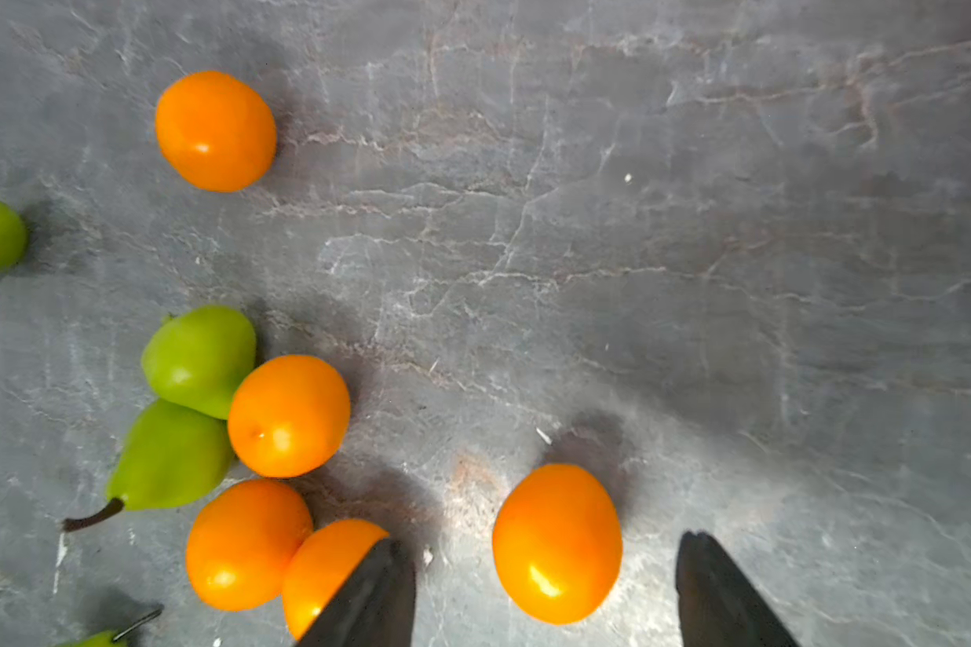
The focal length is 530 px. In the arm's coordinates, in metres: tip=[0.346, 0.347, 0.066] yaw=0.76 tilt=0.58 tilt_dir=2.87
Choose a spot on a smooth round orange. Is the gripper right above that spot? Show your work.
Smooth round orange: pixel (216, 124)
Where the gripper would land: (584, 485)
Gap right in the image ≈ -0.106 m
Gap up in the image ≈ 0.089 m
Image right, in the arm's axes = (cos(yaw), sin(yaw)) = (cos(0.76), sin(0.76)) = (0.725, 0.689)
Image up, in the arm's axes = (-sin(yaw), cos(yaw)) = (-0.689, 0.725)
Move = gap right · image right + gap up · image up = -0.106 · (0.725, 0.689) + 0.089 · (-0.689, 0.725) = (-0.138, -0.009) m
Target = tip + move = (0.346, 0.347) + (-0.138, -0.009) = (0.208, 0.338) m
Distance to move = √((-0.138)² + (-0.009)²) = 0.138 m
Lined up (within 0.02 m)? 0.138 ≥ 0.02, so no
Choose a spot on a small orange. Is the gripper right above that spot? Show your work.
Small orange: pixel (336, 546)
Where the gripper would land: (584, 485)
Gap right in the image ≈ -0.070 m
Gap up in the image ≈ -0.023 m
Image right, in the arm's axes = (cos(yaw), sin(yaw)) = (cos(0.76), sin(0.76)) = (0.725, 0.689)
Image up, in the arm's axes = (-sin(yaw), cos(yaw)) = (-0.689, 0.725)
Move = gap right · image right + gap up · image up = -0.070 · (0.725, 0.689) + (-0.023) · (-0.689, 0.725) = (-0.035, -0.065) m
Target = tip + move = (0.346, 0.347) + (-0.035, -0.065) = (0.311, 0.282) m
Distance to move = √((-0.035)² + (-0.065)²) = 0.074 m
Lined up (within 0.02 m)? 0.074 ≥ 0.02, so no
